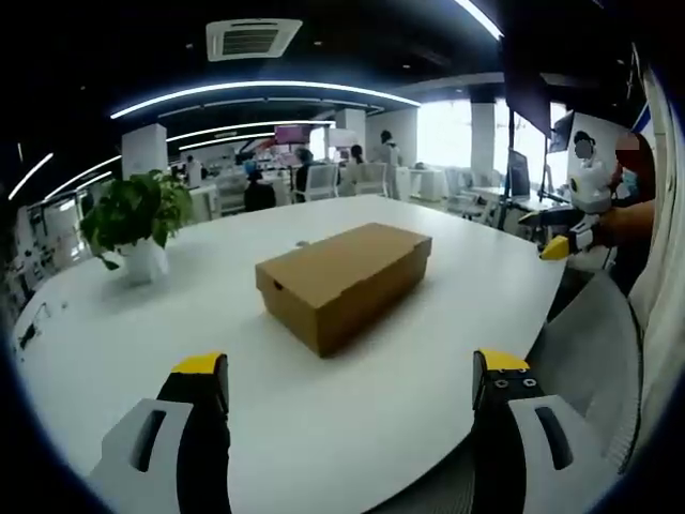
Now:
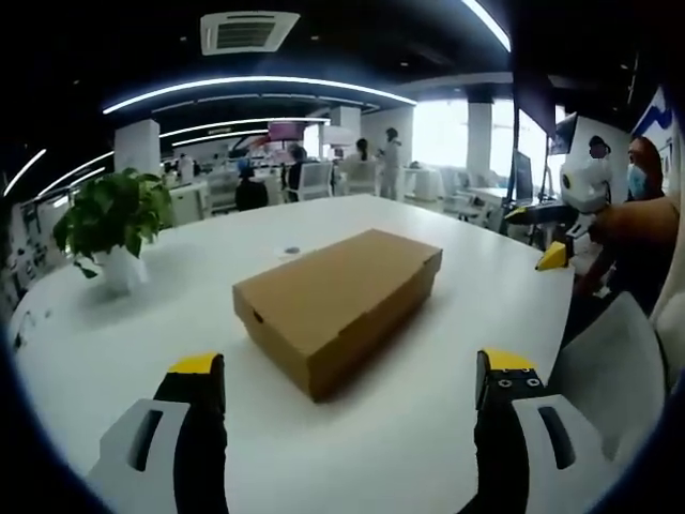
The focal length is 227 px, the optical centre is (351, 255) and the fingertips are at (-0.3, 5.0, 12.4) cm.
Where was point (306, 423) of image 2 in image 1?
[313, 375]
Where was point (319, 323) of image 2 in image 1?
[325, 286]
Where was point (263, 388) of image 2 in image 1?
[277, 350]
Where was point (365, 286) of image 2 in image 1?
[363, 262]
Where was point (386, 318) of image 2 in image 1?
[383, 289]
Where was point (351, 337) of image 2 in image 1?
[351, 300]
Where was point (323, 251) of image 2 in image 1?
[329, 239]
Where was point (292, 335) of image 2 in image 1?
[305, 295]
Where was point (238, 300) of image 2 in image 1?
[260, 276]
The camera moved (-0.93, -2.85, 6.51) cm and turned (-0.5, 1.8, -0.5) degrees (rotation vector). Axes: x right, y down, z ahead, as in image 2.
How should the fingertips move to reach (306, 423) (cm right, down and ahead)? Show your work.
Match in image 1: (313, 375)
Lens distortion: too large to triangulate
Depth by eye: about 18.5 cm
Right of the camera: about -4.6 cm
Down from the camera: about 17.6 cm
From the fingertips = (right, down, depth) - fingertips = (-4.6, 17.6, 18.5) - (-0.3, 5.0, 12.4) = (-4.3, 12.6, 6.1) cm
Between the fingers? no
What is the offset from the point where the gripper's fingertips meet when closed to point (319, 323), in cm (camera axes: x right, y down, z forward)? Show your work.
Match in image 1: (325, 286)
Lens distortion: small
With the camera's turn undone = (325, 286) rotated by (0.5, -1.8, 0.5) degrees = (318, 284)
Shift in y = 284 - 323 = -39 px
Pixels from centre = 284 - 255 = 29 px
Depth = (focal length * move down - pixels from centre * move ahead) / shift = (227 * (-2.85) - 29 * 6.51) / (-39) = (-646.95 - 188.79) / (-39) = -835.74 / (-39) = 21.4 cm
Right of the camera: about -3.1 cm
Down from the camera: about 6.7 cm
From the fingertips = (right, down, depth) - fingertips = (-3.1, 6.7, 21.4) - (-0.3, 5.0, 12.4) = (-2.8, 1.7, 9.0) cm
Between the fingers? no
